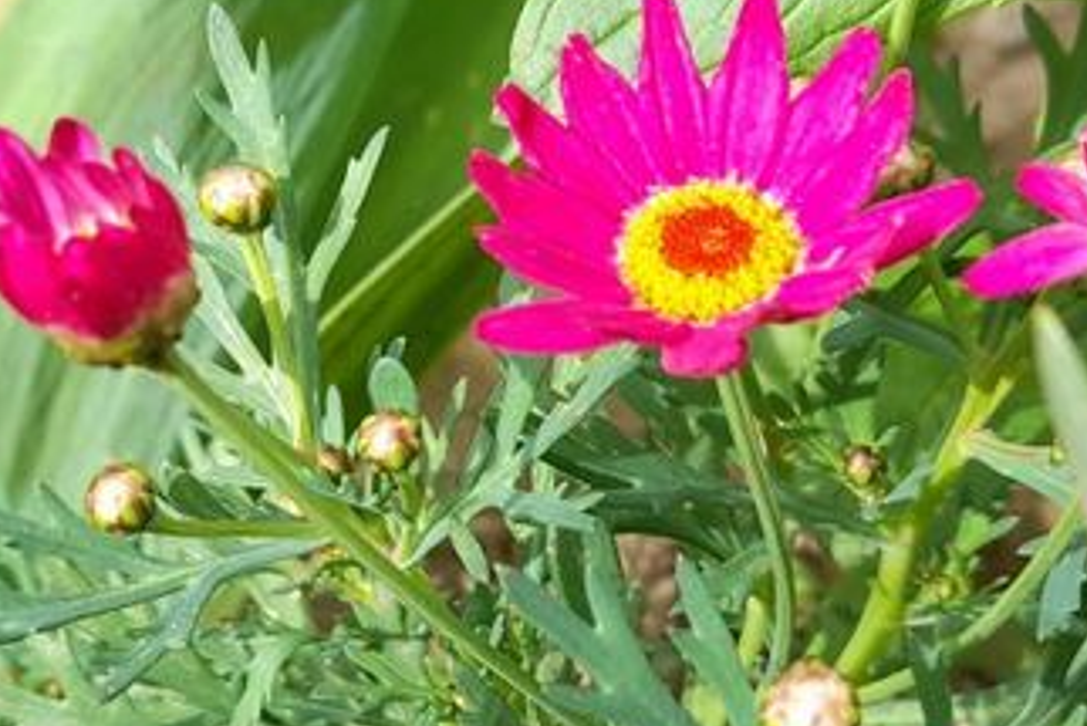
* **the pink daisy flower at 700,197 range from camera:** 26.1 centimetres
